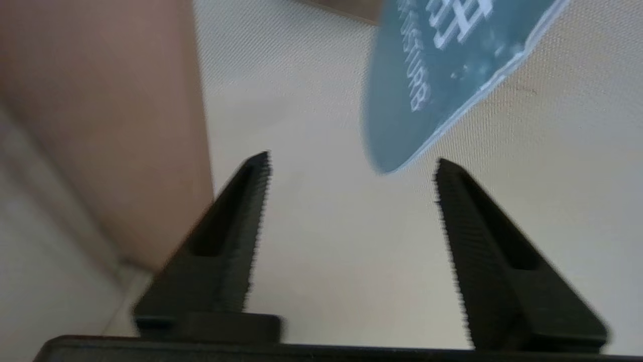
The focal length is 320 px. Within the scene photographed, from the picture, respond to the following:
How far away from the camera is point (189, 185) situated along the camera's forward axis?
46.9 cm

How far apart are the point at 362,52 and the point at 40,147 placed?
0.527 m

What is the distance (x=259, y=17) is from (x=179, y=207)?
42.5cm

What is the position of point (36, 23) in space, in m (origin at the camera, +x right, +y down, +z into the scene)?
(-0.270, -0.149, 0.303)

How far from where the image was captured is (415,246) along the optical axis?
1.053ft

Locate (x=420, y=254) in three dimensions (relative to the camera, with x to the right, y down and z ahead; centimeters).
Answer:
(10.0, 7.4, 33.1)

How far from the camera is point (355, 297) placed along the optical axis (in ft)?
1.507

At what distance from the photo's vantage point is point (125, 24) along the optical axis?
28.3cm

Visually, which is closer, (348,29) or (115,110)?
(348,29)

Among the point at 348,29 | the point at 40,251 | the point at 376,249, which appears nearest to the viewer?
the point at 348,29

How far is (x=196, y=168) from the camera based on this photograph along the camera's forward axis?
43.2 cm

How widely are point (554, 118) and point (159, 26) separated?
0.306 metres

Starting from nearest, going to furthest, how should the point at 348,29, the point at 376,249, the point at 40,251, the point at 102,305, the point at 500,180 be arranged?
the point at 348,29
the point at 500,180
the point at 376,249
the point at 40,251
the point at 102,305

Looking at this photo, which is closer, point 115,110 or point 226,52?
point 226,52

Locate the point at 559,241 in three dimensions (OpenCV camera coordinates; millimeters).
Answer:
(197, 49, 267)

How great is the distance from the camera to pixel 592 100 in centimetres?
17.4

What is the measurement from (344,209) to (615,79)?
0.663 feet

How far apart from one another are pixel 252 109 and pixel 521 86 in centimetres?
17.1

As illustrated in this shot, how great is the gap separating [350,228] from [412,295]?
163 millimetres

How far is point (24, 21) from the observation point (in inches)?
11.94

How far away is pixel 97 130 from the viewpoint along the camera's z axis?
412 mm

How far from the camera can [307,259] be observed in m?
0.401

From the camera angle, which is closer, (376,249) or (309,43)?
(309,43)
